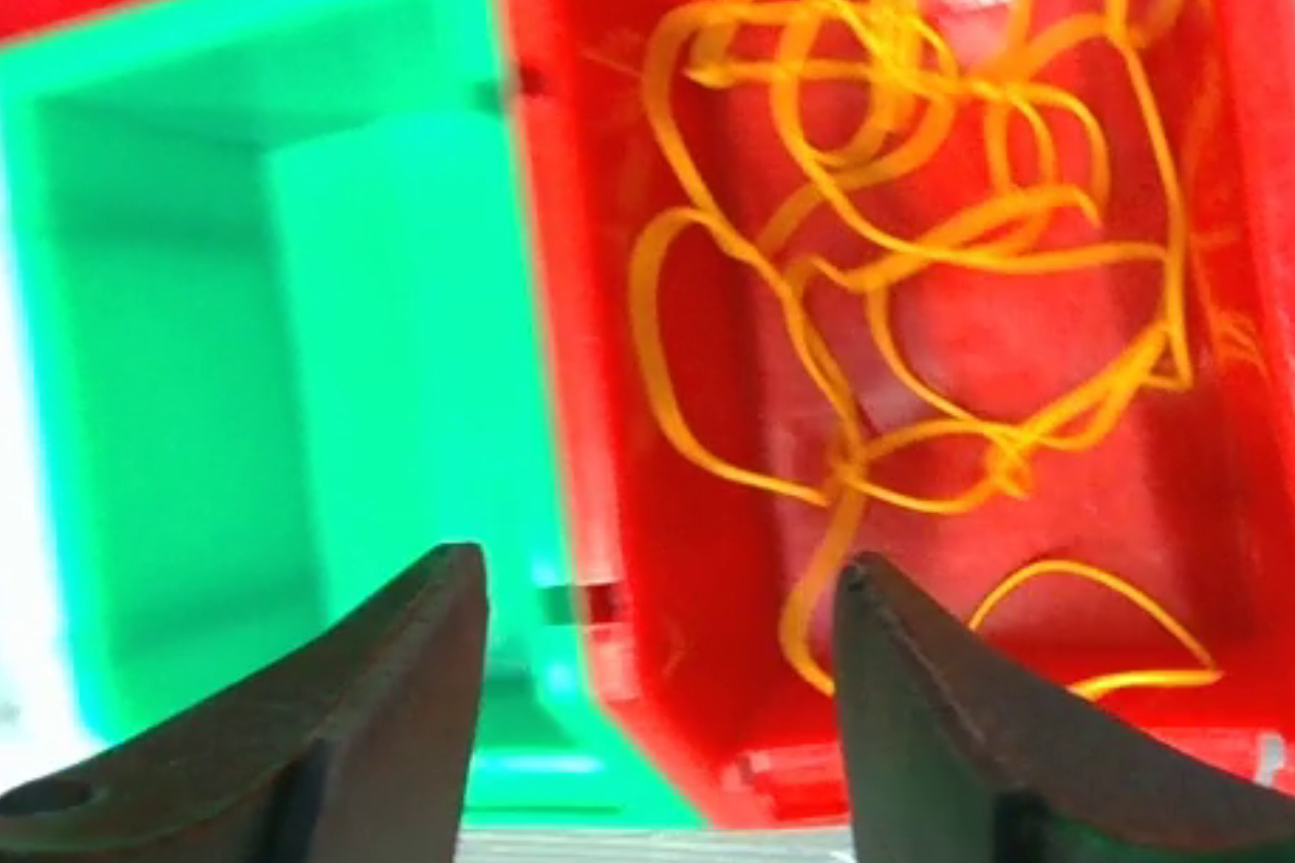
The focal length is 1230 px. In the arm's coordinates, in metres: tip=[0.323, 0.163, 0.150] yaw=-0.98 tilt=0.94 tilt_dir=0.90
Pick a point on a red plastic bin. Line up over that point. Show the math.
Red plastic bin: pixel (1217, 502)
Spot straight below the gripper: (880, 513)
Error right in the picture ≈ 0.066 m
Error up in the picture ≈ 0.004 m
Picture right, in the arm's axes = (cos(yaw), sin(yaw)) = (cos(-0.98), sin(-0.98)) = (0.557, -0.830)
Picture up, in the arm's axes = (-sin(yaw), cos(yaw)) = (0.830, 0.557)
Move = error right × picture right + error up × picture up = 0.066 × (0.557, -0.830) + 0.004 × (0.830, 0.557) = (0.040, -0.053) m
Target = tip + move = (0.323, 0.163) + (0.040, -0.053) = (0.363, 0.110) m
Length of the move = √(0.040² + (-0.053)²) = 0.066 m
Lined up to begin with (within 0.02 m)? 0.066 ≥ 0.02, so no
